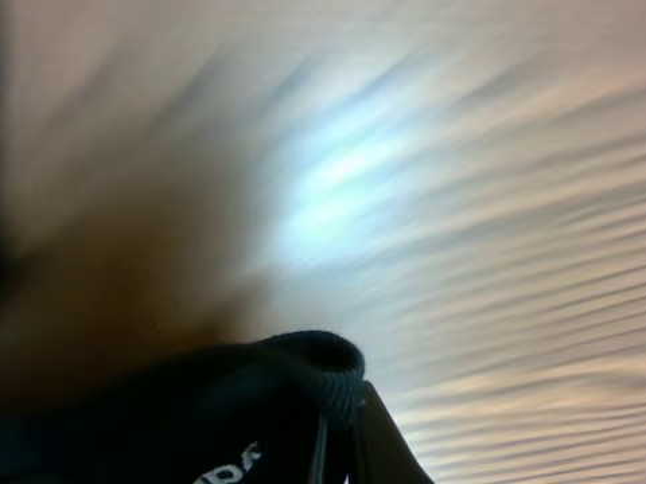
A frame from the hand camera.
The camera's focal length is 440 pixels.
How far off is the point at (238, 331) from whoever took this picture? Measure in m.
The point at (238, 331) sits about 0.153 m away.
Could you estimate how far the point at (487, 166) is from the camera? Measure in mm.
Maybe 164 mm.
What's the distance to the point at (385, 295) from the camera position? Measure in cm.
Depth: 16.1 cm.
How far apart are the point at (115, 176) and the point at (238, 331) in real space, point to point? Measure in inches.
About 2.5 in, straight-line.
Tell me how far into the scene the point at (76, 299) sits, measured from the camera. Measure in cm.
The camera is 14.3 cm from the point at (76, 299).
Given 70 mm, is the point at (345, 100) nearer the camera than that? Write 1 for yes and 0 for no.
0
